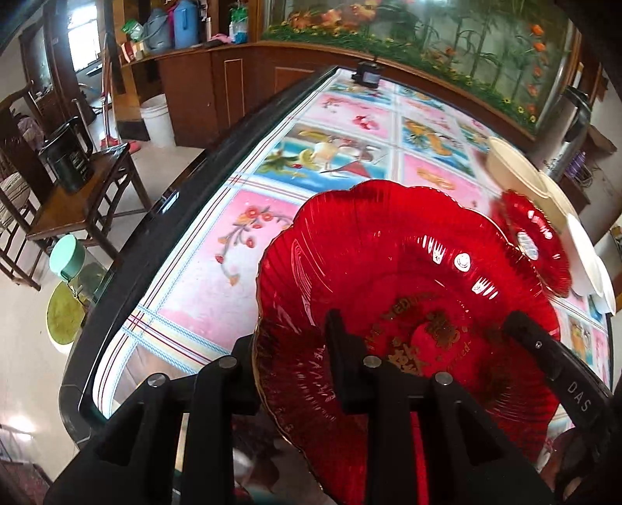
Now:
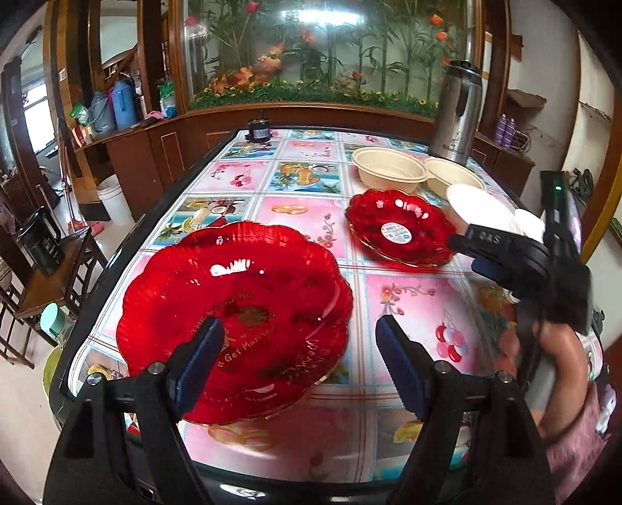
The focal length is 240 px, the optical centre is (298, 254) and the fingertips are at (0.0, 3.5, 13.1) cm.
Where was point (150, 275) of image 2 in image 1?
[305, 226]
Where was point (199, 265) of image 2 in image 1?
[373, 232]
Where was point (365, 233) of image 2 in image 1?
[514, 239]
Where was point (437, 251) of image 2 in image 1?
[556, 280]
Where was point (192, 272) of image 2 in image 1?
[361, 238]
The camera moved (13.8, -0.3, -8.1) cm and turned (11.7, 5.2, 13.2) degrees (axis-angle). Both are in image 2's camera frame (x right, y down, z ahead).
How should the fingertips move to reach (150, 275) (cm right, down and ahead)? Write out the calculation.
In image 1: (305, 226)
Lens distortion: too large to triangulate
Depth ~ 21.0 cm
Right of the camera ~ -15.1 cm
Down from the camera ~ 2.1 cm
From the fingertips = (right, down, depth) - fingertips = (-15.1, 2.1, 21.0) - (0.0, 3.5, 13.1) = (-15.1, -1.4, 7.9) cm
Between the fingers? no
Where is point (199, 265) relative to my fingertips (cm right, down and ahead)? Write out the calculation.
In image 1: (373, 232)
Lens distortion: small
Corrected for the turn = (373, 232) rotated by (-11.7, -5.2, -13.2) degrees = (348, 267)
Disparity in x = 348 - 199 = 149 px
Pixels from centre = 348 - 298 = 50 px
Depth = (focal length * move right - pixels from centre * move ahead) / disparity = (240 * 13.8 - 50 * (-8.1)) / 149 = (3312 - (-405)) / 149 = 3717 / 149 = 24.9 cm
Right of the camera ~ -11.0 cm
Down from the camera ~ 1.2 cm
From the fingertips = (right, down, depth) - fingertips = (-11.0, 1.2, 24.9) - (0.0, 3.5, 13.1) = (-11.0, -2.3, 11.8) cm
Between the fingers? no
